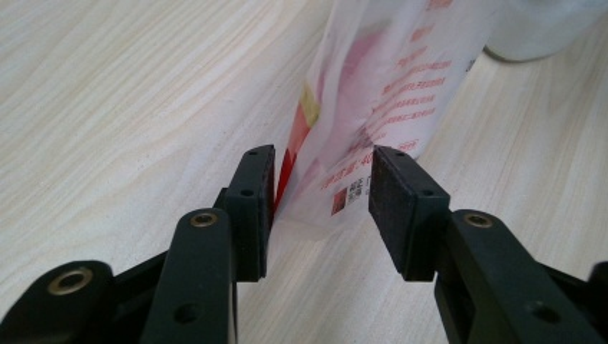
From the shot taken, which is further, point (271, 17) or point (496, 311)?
point (271, 17)

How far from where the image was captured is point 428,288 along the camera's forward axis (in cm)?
15.4

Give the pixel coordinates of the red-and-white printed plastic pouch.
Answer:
[380,101]

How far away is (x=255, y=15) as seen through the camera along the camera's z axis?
0.737 feet

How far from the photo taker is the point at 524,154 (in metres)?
0.191

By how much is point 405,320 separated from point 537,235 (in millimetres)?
91

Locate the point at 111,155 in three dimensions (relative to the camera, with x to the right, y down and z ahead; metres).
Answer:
(-0.107, -0.009, 0.171)

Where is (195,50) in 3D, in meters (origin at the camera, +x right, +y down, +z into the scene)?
(-0.072, -0.081, 0.206)

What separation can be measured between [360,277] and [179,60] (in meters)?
0.172

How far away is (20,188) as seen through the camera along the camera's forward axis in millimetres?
160

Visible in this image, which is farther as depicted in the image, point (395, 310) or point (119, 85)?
point (119, 85)

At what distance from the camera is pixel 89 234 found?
0.153 m

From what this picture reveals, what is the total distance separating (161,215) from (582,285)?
0.533 feet

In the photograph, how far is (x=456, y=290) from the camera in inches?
2.97

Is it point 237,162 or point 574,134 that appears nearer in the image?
point 237,162

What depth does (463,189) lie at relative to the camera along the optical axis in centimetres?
17.8

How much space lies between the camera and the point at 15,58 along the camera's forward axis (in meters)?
0.193

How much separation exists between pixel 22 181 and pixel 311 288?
160mm
